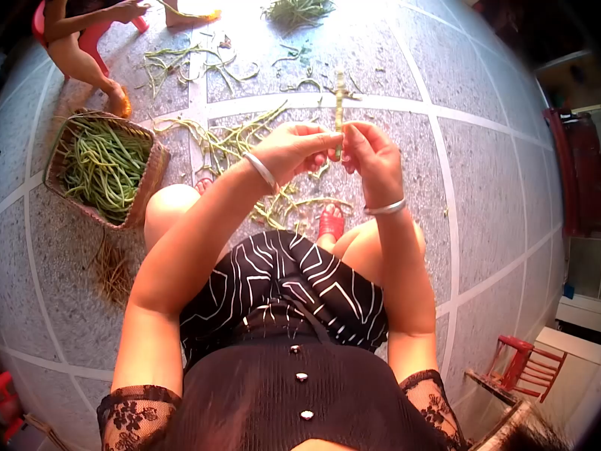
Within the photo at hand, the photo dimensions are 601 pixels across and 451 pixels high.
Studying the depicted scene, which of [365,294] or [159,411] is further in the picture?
[365,294]

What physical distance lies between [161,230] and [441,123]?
1.207 m

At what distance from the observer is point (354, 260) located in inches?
14.42

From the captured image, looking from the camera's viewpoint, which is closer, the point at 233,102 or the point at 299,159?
the point at 299,159

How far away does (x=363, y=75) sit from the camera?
32.09 inches

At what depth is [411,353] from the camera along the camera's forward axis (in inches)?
10.20

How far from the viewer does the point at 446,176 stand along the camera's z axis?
2.981 feet

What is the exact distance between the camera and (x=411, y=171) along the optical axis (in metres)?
0.858

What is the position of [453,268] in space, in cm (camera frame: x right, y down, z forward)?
(74.4, 19.6, 92.4)

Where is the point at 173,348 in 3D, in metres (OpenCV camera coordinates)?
(-0.140, 0.134, 0.200)

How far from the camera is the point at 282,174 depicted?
249mm

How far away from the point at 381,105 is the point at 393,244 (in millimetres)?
796

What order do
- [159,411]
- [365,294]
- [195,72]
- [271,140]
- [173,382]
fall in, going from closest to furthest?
[159,411], [173,382], [271,140], [365,294], [195,72]

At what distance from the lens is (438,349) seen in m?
0.931

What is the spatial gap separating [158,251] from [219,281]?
124mm

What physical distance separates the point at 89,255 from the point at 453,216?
1.559m

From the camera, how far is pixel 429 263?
88.3 cm

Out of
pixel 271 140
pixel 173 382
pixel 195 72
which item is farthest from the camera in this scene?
pixel 195 72

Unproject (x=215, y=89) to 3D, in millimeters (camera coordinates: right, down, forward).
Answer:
(-302, -500, 691)

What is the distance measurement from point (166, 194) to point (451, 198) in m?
1.106

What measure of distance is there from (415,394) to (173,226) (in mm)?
337

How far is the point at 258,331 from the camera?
0.331 metres

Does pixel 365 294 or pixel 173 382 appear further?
pixel 365 294
